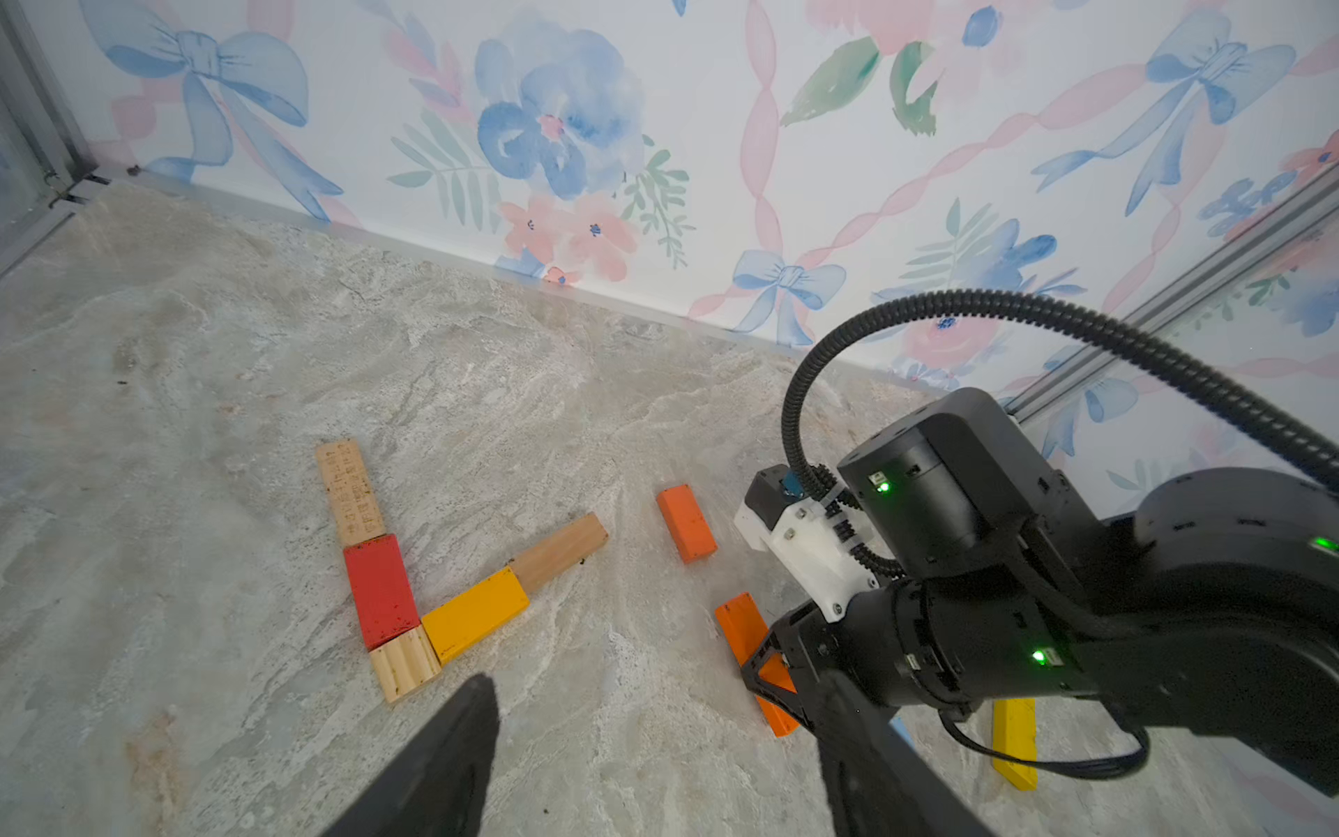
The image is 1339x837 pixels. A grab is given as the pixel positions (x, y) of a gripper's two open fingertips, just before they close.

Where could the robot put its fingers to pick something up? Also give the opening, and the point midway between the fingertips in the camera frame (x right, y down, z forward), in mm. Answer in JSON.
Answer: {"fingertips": [[652, 540], [712, 512]], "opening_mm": 67, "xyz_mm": [20, 81, 406]}

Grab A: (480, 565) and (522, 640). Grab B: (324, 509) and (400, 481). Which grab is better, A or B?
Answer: A

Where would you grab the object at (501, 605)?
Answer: [[324, 638], [435, 570]]

